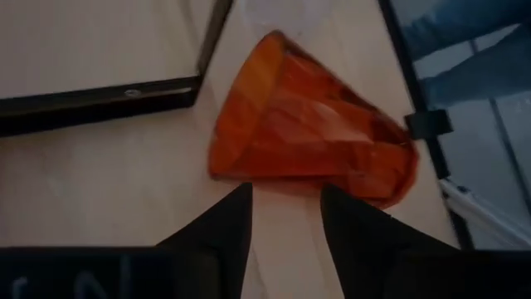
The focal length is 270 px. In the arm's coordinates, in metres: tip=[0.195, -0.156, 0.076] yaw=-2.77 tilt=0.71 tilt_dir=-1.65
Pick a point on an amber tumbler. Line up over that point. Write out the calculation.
Amber tumbler: pixel (303, 135)
Where the gripper would land: (238, 212)
Error right in the picture ≈ 0.013 m
Error up in the picture ≈ 0.033 m
Picture right, in the arm's axes = (cos(yaw), sin(yaw)) = (cos(-2.77), sin(-2.77)) = (-0.932, -0.363)
Picture up, in the arm's axes = (-sin(yaw), cos(yaw)) = (0.363, -0.932)
Move = error right × picture right + error up × picture up = 0.013 × (-0.932, -0.363) + 0.033 × (0.363, -0.932) = (0.000, -0.035) m
New position = tip + move = (0.195, -0.156) + (0.000, -0.035) = (0.195, -0.191) m
Distance to move = √(0.000² + (-0.035)²) = 0.035 m
Already lined up (within 0.02 m)? 0.035 ≥ 0.02, so no
